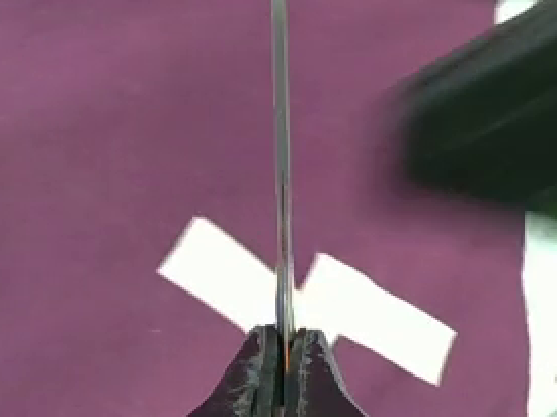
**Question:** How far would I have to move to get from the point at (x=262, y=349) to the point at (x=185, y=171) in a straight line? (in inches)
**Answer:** 5.8

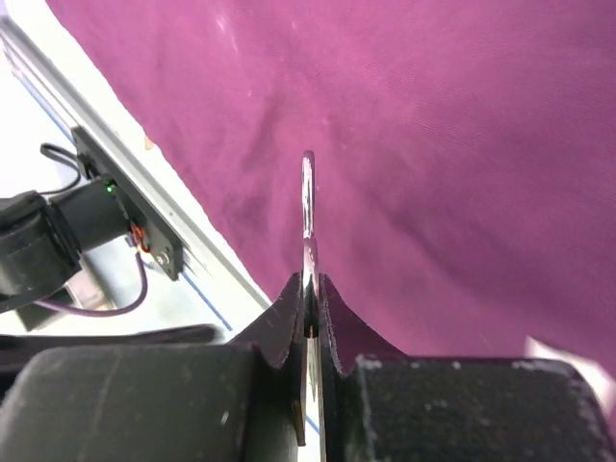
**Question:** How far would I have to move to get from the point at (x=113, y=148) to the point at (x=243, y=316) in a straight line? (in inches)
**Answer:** 8.4

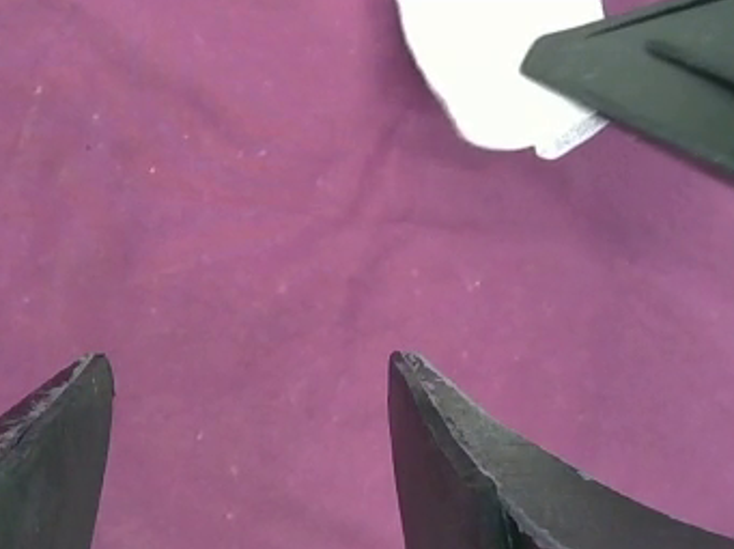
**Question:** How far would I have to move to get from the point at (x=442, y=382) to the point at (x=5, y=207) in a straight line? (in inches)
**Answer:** 6.3

